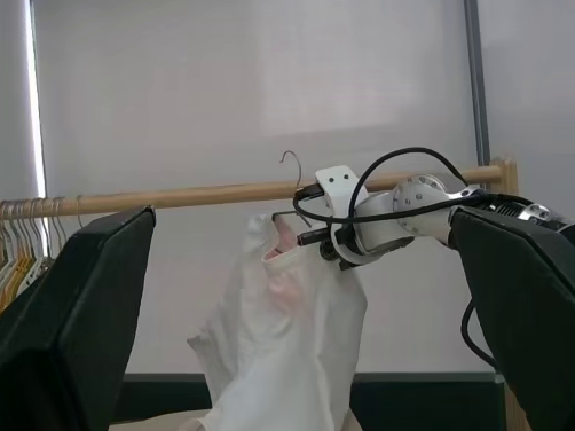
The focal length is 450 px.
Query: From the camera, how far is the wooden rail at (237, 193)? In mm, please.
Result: about 672 millimeters
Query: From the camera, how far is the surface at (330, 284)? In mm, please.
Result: about 551 millimeters
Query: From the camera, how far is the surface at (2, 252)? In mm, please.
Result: about 632 millimeters
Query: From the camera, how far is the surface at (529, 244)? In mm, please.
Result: about 82 millimeters
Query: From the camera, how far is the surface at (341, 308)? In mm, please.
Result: about 560 millimeters
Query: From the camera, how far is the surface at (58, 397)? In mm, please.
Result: about 64 millimeters
